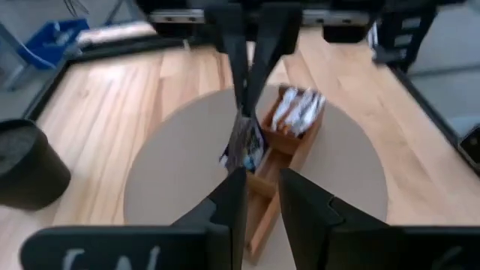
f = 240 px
How far ahead along the tool axis is the wooden tray at pixel (287, 152) from the TCP (meters)? Answer in a sentence.
I'd say 0.234 meters.
does the gripper need to shift right to line up with the wooden tray at pixel (287, 152)
True or false?
True
